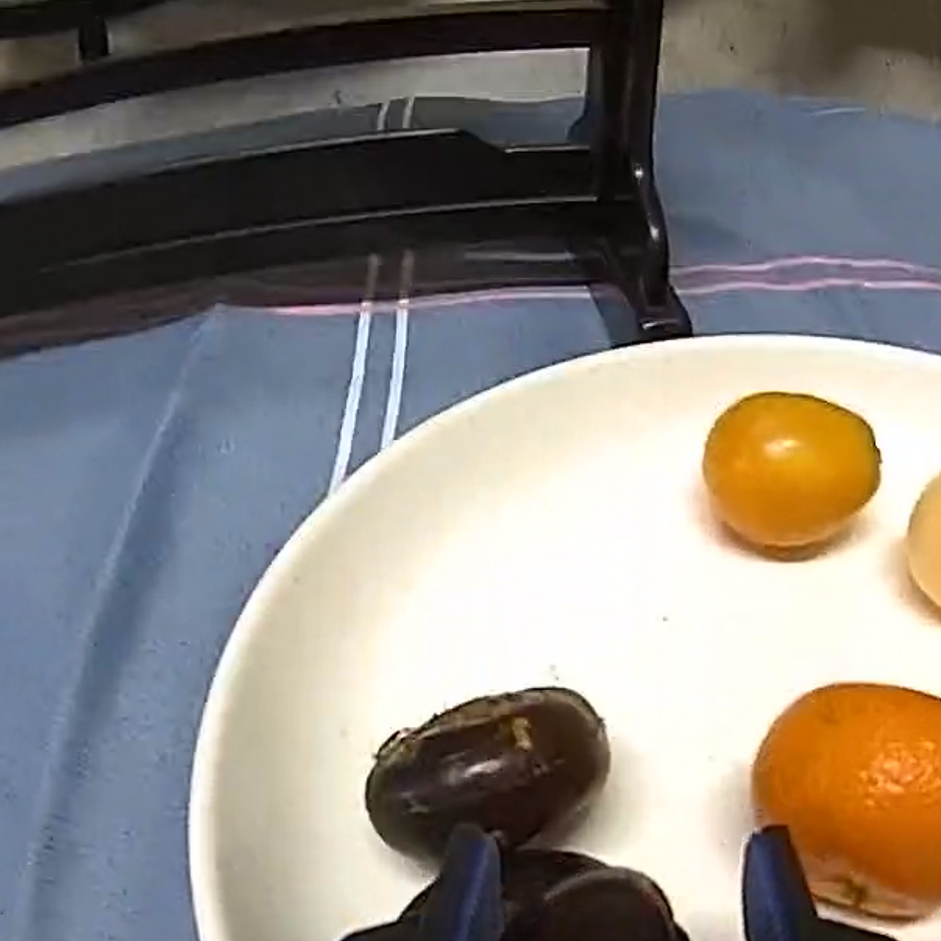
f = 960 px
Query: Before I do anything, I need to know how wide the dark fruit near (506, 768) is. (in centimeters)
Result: 2.3 cm
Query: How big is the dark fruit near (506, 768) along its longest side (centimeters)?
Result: 4.1 cm
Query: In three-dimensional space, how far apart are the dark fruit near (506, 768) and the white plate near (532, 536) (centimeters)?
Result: 8.6 cm
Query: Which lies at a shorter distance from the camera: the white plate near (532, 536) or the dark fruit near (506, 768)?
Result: the dark fruit
